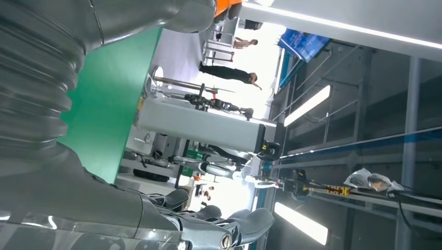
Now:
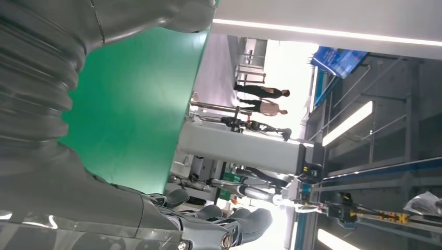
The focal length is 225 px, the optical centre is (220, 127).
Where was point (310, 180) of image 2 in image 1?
[268, 158]
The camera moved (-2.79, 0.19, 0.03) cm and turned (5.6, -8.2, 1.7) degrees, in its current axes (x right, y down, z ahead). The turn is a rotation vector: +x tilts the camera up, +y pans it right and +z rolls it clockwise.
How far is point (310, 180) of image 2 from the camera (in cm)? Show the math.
In image 1: (268, 158)
Lens distortion: small
Corrected for the turn = (268, 158) rotated by (-5.6, 8.2, -1.7) degrees = (306, 181)
Disparity in x = 306 − 310 = -4 px, too small to triangulate
Depth by eye ≈ 138.1 cm
